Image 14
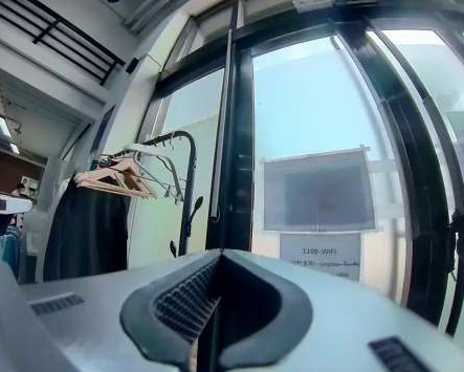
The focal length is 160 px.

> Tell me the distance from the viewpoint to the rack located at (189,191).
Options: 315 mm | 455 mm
455 mm
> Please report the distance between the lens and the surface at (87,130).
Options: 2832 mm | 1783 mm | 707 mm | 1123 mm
1783 mm
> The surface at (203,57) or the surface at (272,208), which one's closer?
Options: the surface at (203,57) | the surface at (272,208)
the surface at (272,208)
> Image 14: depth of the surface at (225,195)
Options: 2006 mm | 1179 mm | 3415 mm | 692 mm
692 mm
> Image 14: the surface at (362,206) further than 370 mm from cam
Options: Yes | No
Yes
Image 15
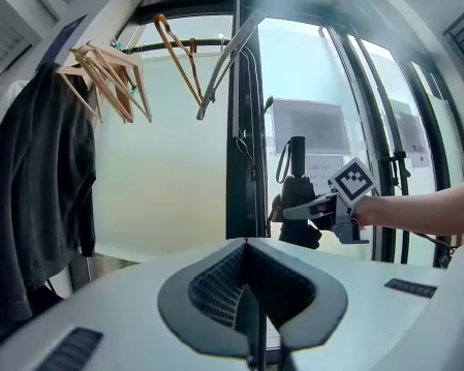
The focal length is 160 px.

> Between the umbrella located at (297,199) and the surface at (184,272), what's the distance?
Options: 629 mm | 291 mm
291 mm
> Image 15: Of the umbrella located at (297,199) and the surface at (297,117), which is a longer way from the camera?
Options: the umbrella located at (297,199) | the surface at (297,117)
the surface at (297,117)
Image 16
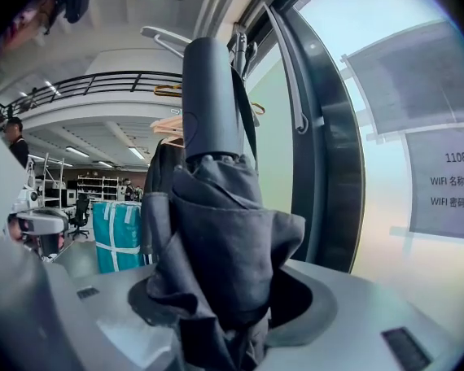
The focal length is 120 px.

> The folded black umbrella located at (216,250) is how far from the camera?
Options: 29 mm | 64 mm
64 mm
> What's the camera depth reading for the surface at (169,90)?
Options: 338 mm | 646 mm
338 mm
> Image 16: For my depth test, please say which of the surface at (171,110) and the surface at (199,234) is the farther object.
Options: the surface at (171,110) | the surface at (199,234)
the surface at (171,110)
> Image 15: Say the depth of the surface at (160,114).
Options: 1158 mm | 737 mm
737 mm
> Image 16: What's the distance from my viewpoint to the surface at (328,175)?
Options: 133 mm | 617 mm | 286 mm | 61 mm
286 mm
